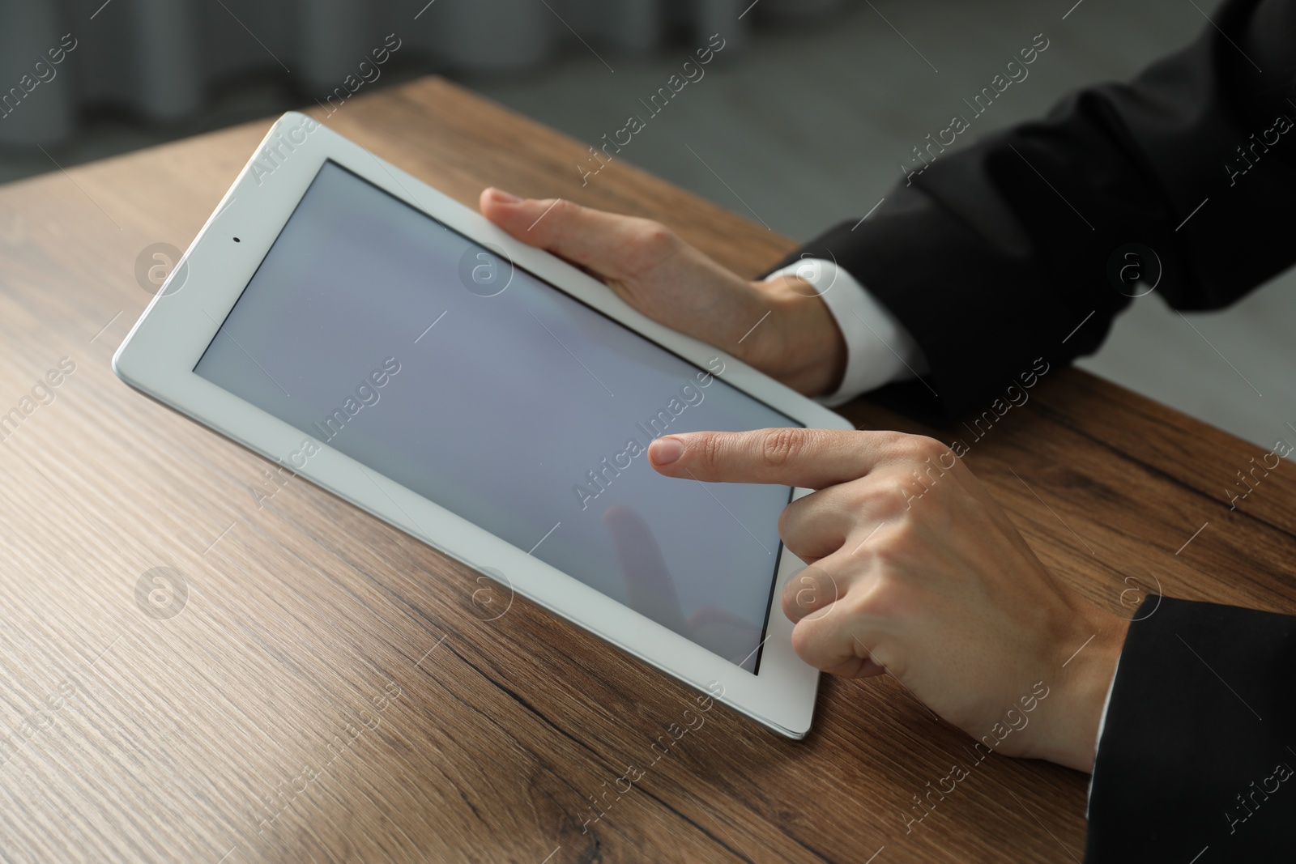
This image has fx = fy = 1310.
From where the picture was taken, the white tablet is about 39.5cm away.
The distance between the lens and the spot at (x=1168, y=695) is 36.8cm.
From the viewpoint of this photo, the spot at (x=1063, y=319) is 52.1cm away.
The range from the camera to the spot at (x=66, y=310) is 48.5cm.
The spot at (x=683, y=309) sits 46.2cm from the camera.
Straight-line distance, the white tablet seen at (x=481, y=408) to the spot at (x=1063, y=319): 25.2cm.
